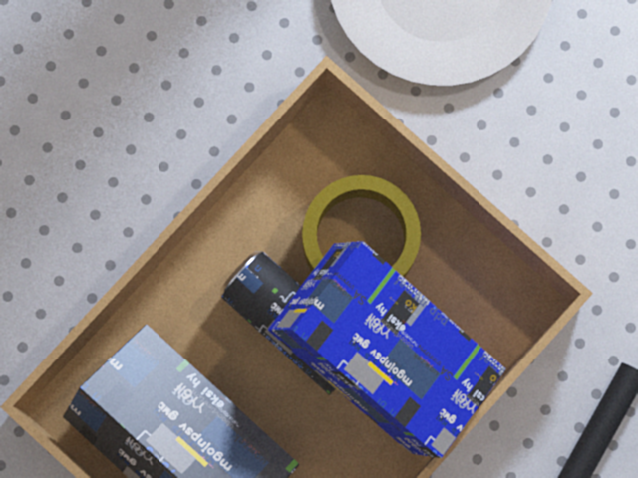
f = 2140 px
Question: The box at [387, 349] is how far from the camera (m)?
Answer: 1.73 m or so.

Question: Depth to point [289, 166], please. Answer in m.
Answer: The camera is 1.86 m from point [289, 166].

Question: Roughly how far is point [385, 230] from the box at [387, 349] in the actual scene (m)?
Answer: Roughly 0.16 m in a straight line.

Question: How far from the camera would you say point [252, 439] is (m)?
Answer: I'd estimate 1.77 m.

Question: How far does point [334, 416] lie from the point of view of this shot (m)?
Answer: It's roughly 1.84 m from the lens.

